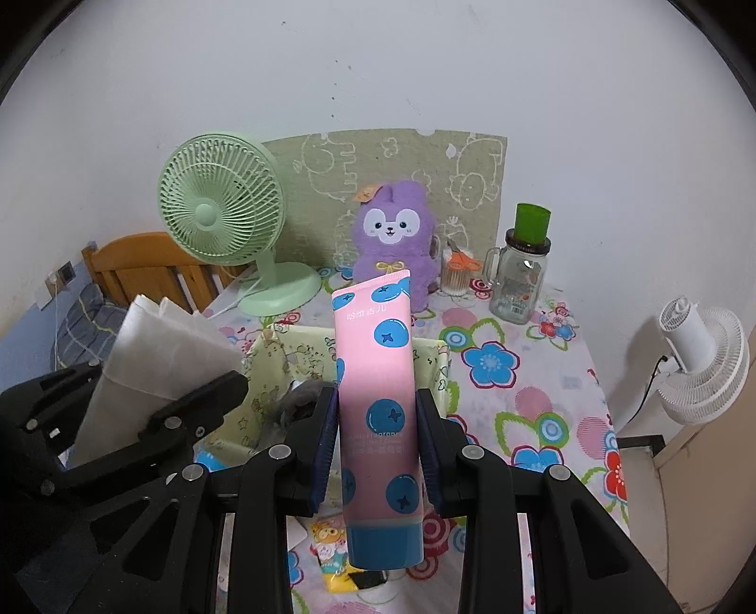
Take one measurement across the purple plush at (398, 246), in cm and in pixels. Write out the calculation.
Physical span ≈ 12.2 cm
Endpoints: (356, 247), (430, 246)
Span in the image = √((430 - 356)² + (247 - 246)²) = 74 px
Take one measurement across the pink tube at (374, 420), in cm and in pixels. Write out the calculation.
Physical span ≈ 2.9 cm
Endpoints: (339, 422), (415, 418)
Span in the image = √((415 - 339)² + (422 - 418)²) = 76 px
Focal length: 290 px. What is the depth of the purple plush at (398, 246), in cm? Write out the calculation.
Depth = focal length · physical span / span in the image = 290 · 12.2 / 74 = 47.8 cm
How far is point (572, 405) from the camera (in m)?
0.311
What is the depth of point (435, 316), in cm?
47.0
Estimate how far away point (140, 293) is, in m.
0.808
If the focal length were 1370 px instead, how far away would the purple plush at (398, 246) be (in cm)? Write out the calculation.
Depth = focal length · physical span / span in the image = 1370 · 12.2 / 74 = 225.9 cm
